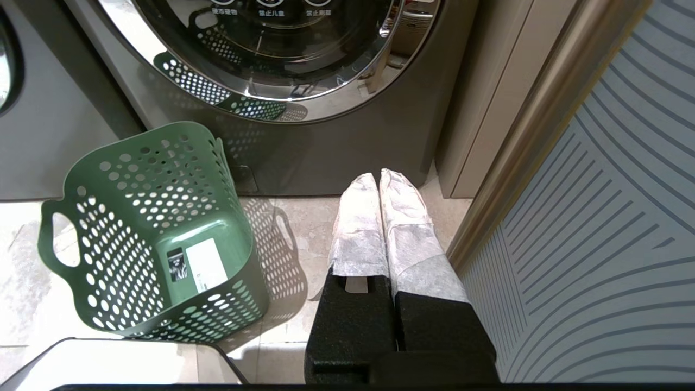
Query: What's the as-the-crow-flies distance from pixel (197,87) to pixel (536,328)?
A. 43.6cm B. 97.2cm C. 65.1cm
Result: C.
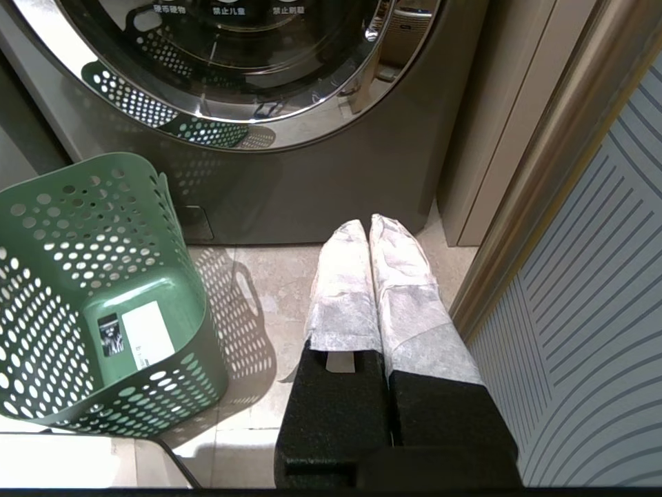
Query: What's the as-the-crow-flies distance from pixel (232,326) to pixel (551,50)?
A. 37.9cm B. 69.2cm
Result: B.
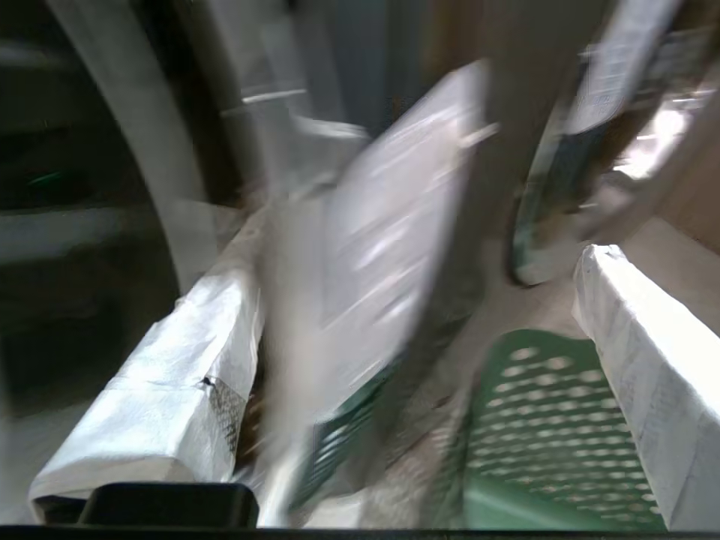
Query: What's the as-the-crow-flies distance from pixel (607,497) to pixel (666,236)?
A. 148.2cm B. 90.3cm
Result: B.
